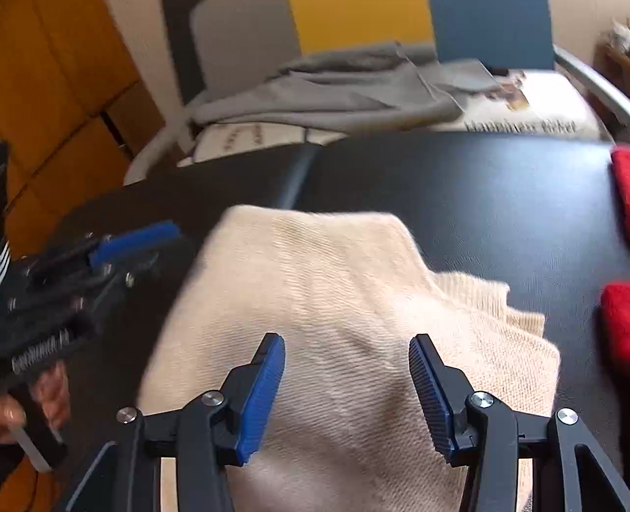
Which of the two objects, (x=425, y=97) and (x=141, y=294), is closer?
(x=141, y=294)

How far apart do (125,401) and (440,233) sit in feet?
1.02

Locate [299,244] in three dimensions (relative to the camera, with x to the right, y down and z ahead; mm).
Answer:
(-8, -6, 158)

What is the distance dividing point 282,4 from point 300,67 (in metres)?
0.25

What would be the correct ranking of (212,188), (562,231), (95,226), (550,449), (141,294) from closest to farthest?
(550,449) < (562,231) < (141,294) < (212,188) < (95,226)

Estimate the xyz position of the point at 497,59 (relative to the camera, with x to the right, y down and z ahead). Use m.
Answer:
(0.494, -0.560, 0.605)

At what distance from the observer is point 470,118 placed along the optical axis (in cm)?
53.1

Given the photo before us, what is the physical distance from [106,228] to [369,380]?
0.53 metres

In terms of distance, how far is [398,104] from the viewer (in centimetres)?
56.3

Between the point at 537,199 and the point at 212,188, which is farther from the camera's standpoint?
the point at 212,188

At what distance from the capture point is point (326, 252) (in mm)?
153

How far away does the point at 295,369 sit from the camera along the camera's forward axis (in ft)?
0.39

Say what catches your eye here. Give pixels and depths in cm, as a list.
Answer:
- folded cream knit garment [346,308]: 13.0 cm
- grey cloth [346,87]: 64.7 cm
- black worktop [469,190]: 24.9 cm

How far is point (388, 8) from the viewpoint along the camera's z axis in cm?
61.6

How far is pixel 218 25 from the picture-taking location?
0.77m

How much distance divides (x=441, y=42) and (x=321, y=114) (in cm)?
42.1

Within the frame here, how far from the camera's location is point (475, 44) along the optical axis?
601 mm

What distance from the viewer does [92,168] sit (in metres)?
0.96
